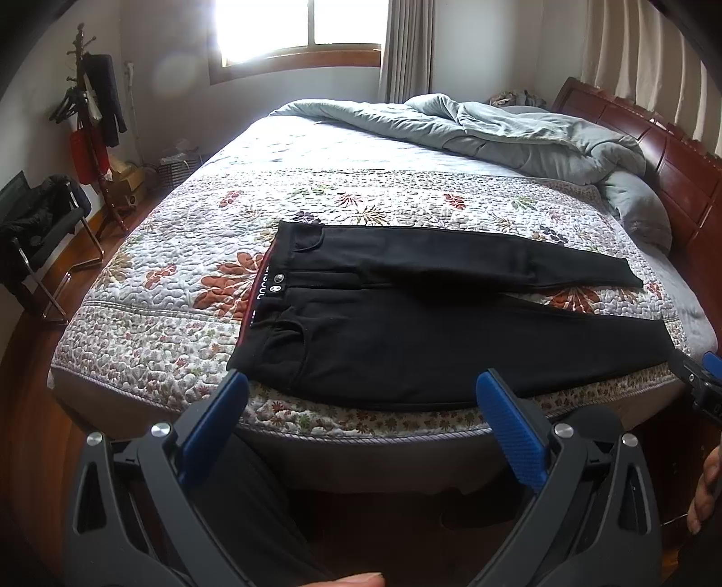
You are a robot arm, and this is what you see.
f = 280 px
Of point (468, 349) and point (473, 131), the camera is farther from point (473, 131).
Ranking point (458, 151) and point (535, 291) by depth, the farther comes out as point (458, 151).
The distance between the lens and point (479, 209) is 0.64 metres.
